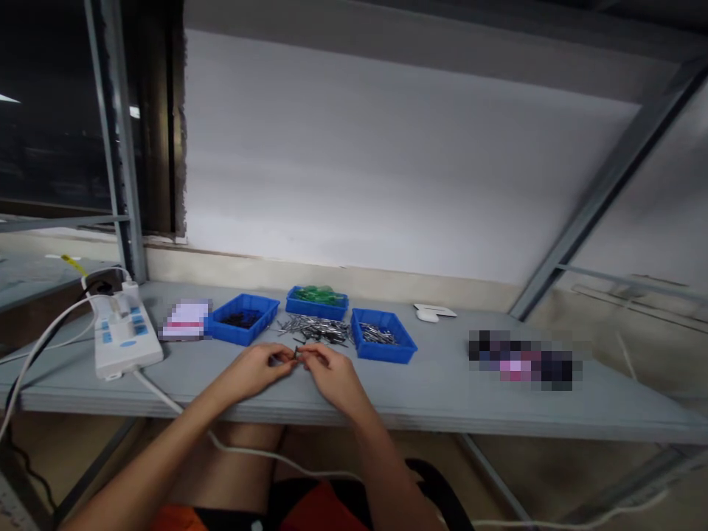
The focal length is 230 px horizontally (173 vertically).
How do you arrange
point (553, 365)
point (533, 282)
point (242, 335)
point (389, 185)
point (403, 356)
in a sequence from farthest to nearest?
point (533, 282) > point (389, 185) > point (553, 365) > point (403, 356) > point (242, 335)

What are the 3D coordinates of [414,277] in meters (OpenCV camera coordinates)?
(0.167, 0.047, 0.736)

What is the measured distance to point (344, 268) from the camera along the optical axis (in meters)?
0.668

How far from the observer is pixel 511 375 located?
51.3cm

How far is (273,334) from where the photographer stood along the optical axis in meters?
0.430

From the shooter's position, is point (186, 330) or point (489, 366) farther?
point (489, 366)

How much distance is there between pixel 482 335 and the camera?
1.723 ft

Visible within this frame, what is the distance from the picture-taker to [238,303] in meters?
0.472

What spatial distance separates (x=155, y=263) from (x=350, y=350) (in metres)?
0.587

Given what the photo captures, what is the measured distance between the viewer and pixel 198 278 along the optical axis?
1.891 feet

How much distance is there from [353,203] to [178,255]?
1.672ft

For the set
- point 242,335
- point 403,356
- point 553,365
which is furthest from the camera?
point 553,365

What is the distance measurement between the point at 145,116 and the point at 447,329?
98.3 centimetres

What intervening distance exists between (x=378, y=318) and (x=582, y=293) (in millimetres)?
687

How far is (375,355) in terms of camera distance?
424mm

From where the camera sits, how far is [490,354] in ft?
1.706

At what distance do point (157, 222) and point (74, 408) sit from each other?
51.6cm

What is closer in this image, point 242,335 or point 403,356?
point 242,335

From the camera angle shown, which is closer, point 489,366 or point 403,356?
point 403,356

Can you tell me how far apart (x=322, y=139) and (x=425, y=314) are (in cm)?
64.1

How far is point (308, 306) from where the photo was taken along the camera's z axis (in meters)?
0.530

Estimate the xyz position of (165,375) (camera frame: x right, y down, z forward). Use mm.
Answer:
(-268, 210, 280)

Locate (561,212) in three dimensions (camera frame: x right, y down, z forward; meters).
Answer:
(0.517, -0.181, 0.738)
